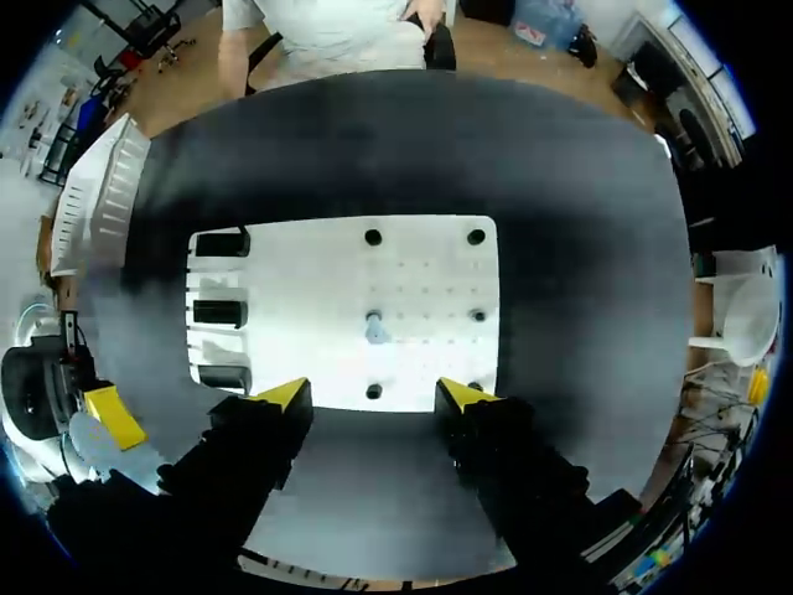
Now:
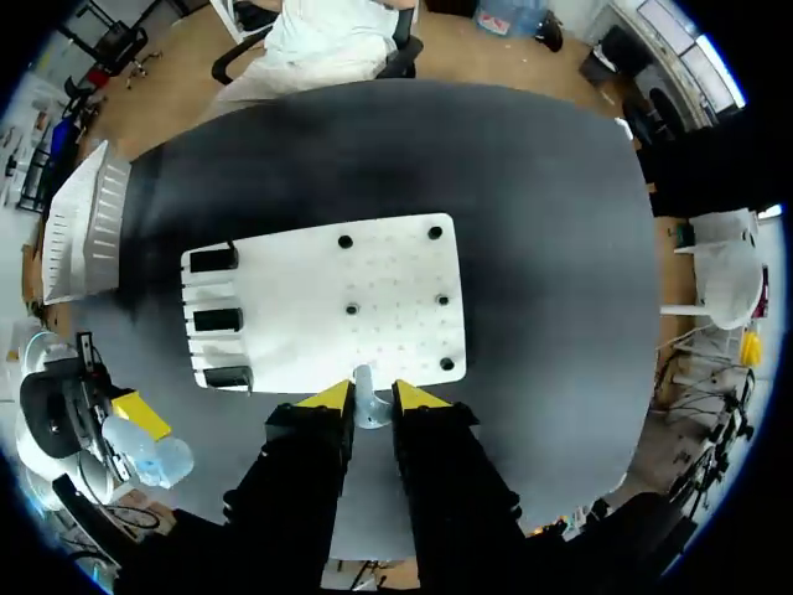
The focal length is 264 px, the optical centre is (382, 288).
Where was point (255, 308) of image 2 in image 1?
[263, 302]
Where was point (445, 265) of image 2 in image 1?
[484, 276]
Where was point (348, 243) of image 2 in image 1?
[377, 239]
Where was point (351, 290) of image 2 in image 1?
[374, 293]
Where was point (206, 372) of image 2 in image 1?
[201, 369]
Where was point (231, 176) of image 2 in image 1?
[253, 157]
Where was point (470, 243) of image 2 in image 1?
[511, 254]
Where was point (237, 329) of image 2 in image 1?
[238, 324]
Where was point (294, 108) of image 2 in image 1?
[328, 92]
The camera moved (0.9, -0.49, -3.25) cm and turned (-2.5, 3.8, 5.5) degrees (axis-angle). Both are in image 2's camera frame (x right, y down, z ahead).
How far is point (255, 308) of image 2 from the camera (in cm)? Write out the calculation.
In image 1: (263, 302)
Lens distortion: too large to triangulate
Estimated depth ≈ 23.7 cm
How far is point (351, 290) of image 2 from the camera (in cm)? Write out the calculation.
In image 1: (374, 293)
Lens distortion: small
Corrected for the turn = (374, 293) rotated by (2.5, -3.8, -5.5) degrees = (356, 283)
Disparity in y = 283 − 290 = -7 px, too small to triangulate
Estimated depth ≈ 23.5 cm
